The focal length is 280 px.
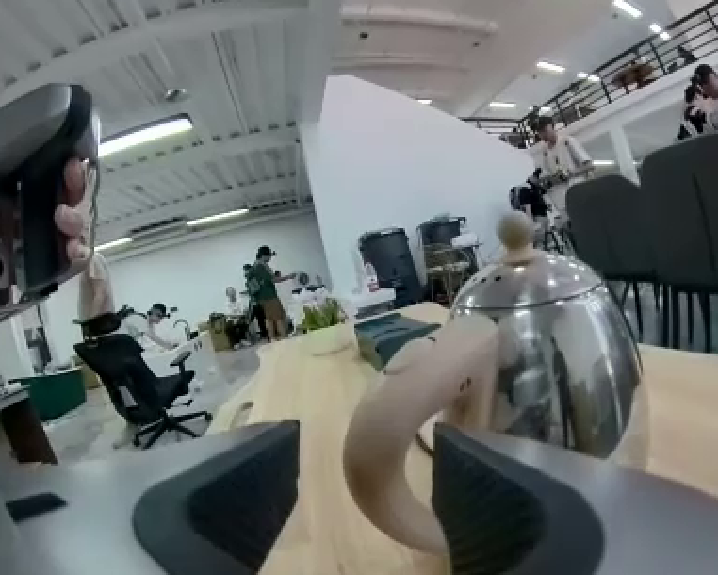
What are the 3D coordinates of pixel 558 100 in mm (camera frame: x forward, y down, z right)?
(4974, -4200, 4520)

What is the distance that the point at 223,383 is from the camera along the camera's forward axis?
336.4 centimetres

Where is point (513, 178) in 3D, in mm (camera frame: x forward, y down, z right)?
(4339, -1856, 2633)

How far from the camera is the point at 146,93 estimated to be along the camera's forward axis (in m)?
1.863

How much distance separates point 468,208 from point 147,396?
430.1 centimetres

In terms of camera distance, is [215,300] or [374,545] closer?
[374,545]

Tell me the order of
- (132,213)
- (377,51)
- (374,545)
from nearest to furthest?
1. (374,545)
2. (132,213)
3. (377,51)

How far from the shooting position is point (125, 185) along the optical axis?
9.977ft

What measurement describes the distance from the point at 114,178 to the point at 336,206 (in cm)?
299.0

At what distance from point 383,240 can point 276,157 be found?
2226 mm

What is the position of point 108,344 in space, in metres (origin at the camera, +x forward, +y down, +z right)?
(1.573, 0.396, -1.728)

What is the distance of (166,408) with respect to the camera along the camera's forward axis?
1.829 m

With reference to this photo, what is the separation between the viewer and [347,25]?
456.5 cm

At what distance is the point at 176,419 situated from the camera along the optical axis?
2.027 m

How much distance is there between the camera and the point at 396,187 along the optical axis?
11.510ft

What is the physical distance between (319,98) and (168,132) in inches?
56.92

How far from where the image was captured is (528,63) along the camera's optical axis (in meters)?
5.110

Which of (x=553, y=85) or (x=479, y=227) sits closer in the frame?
(x=479, y=227)

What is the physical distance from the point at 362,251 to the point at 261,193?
276.9cm

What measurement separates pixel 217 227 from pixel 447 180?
4300 mm

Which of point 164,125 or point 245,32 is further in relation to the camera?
point 164,125

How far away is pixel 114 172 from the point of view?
2875mm

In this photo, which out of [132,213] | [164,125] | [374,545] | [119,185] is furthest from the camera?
[132,213]
